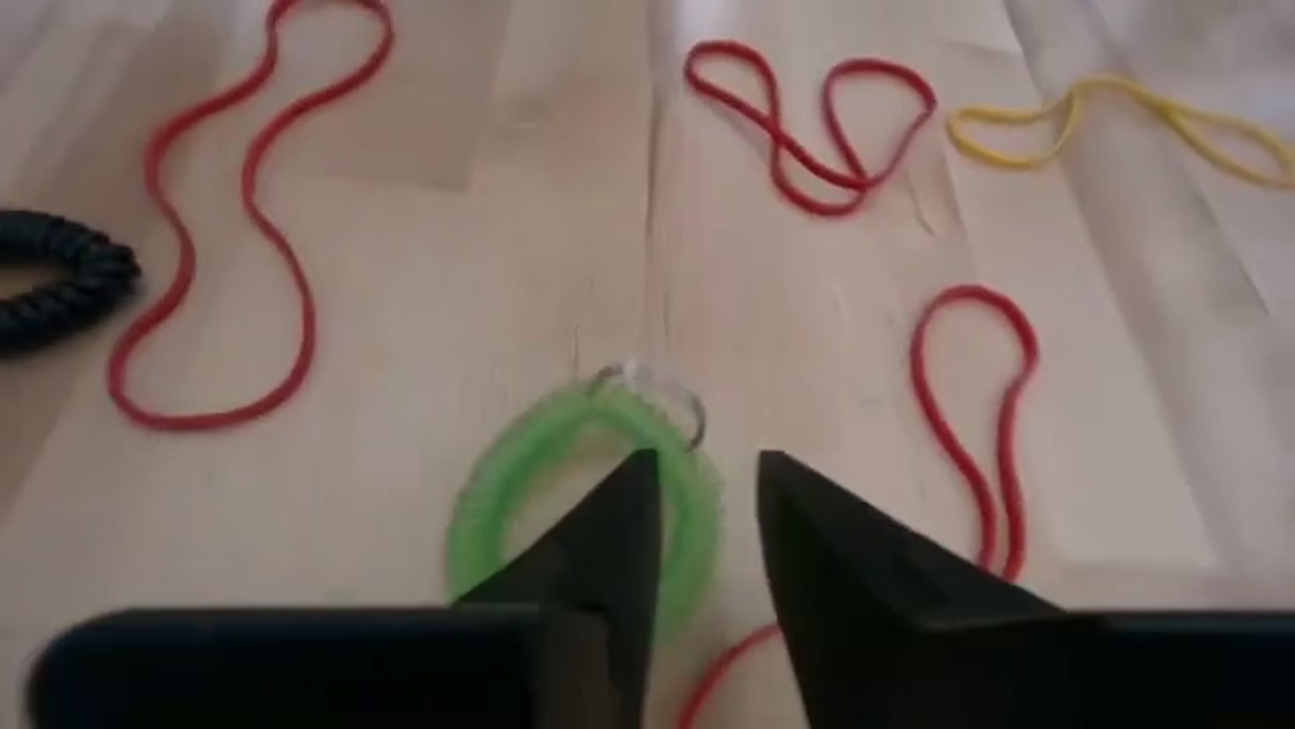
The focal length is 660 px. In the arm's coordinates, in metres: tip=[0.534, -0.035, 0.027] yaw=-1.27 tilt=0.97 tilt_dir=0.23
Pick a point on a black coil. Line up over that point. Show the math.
Black coil: at (69, 302)
Spot straight below the gripper: (693, 536)
Offset right in the image ≈ -0.124 m
Offset up in the image ≈ 0.036 m
Image right, in the arm's axes = (cos(yaw), sin(yaw)) = (cos(-1.27), sin(-1.27)) = (0.296, -0.955)
Image up, in the arm's axes = (-sin(yaw), cos(yaw)) = (0.955, 0.296)
Move = offset right × image right + offset up × image up = -0.124 × (0.296, -0.955) + 0.036 × (0.955, 0.296) = (-0.002, 0.129) m
New position = tip + move = (0.534, -0.035) + (-0.002, 0.129) = (0.532, 0.094) m
Length of the move = √((-0.002)² + 0.129²) = 0.129 m
Lined up already (within 0.02 m)? 0.129 ≥ 0.02, so no
